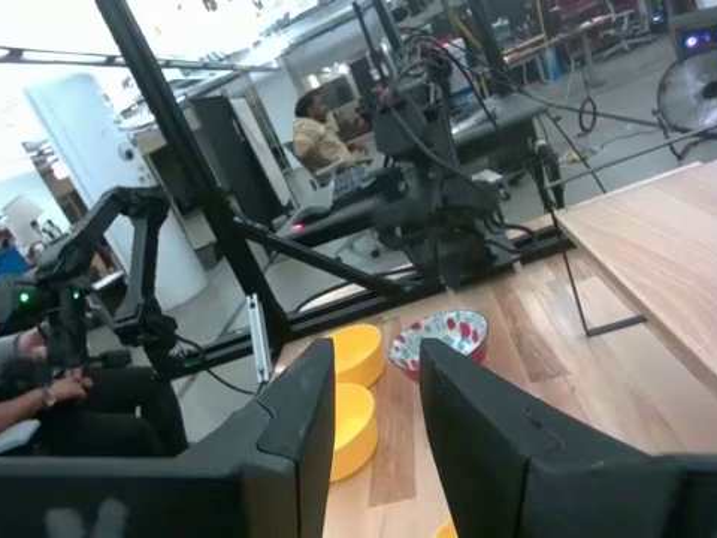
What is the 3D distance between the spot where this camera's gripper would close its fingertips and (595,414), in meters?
0.419

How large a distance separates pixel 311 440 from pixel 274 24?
5094 mm

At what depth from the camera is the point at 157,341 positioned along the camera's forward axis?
884 mm

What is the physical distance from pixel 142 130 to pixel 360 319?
4233 millimetres

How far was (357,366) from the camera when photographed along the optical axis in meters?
0.609

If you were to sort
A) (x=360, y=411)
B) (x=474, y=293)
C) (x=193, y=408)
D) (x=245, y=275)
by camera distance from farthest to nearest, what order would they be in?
(x=193, y=408), (x=245, y=275), (x=474, y=293), (x=360, y=411)

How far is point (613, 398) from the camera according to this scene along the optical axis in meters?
0.461

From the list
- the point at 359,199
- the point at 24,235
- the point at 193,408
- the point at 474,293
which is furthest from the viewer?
the point at 24,235

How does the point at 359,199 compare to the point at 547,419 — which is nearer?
the point at 547,419

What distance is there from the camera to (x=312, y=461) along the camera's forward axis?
68mm

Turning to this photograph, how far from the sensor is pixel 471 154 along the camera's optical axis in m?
1.259

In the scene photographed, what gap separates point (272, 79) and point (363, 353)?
453.0 centimetres

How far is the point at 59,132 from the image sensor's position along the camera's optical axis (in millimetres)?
3557

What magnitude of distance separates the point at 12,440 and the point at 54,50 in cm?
346.9

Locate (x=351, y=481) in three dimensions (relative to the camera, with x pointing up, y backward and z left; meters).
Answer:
(-0.216, -0.489, 0.008)

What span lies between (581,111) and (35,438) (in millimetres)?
4409

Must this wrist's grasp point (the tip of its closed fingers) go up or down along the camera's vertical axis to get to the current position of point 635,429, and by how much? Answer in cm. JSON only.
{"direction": "down", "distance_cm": 11.7}

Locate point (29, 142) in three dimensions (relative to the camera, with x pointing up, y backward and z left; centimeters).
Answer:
(113.7, -417.1, 296.8)

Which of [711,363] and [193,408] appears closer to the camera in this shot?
[711,363]

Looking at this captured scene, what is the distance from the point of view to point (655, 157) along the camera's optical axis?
3331mm

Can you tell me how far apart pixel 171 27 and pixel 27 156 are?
69.12 inches

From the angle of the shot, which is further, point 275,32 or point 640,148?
point 275,32

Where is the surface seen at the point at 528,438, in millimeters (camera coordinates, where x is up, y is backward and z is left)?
(-22, -64, -22)

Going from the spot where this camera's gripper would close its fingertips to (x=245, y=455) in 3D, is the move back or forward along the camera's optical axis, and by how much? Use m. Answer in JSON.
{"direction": "back", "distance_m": 0.051}

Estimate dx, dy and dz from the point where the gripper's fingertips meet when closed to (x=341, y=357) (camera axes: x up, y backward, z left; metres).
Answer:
(-0.104, -0.565, 0.029)

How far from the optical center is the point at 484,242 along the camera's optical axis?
781mm

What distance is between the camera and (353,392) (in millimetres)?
549
